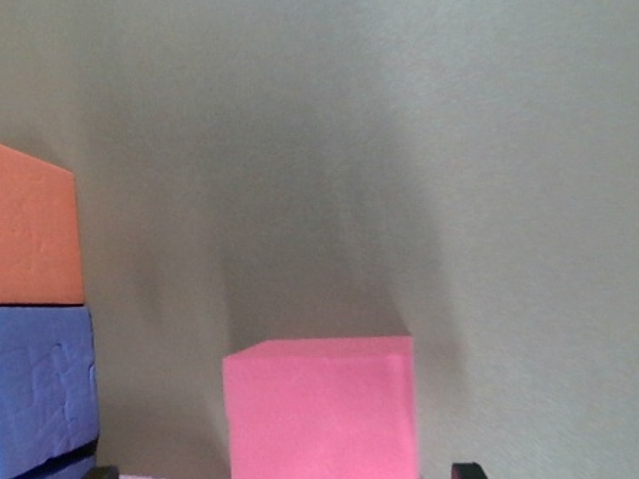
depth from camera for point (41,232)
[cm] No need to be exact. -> 22 centimeters.
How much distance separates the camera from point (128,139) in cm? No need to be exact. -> 25 centimeters.
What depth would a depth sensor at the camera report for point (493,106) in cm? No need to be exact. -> 23 centimeters.
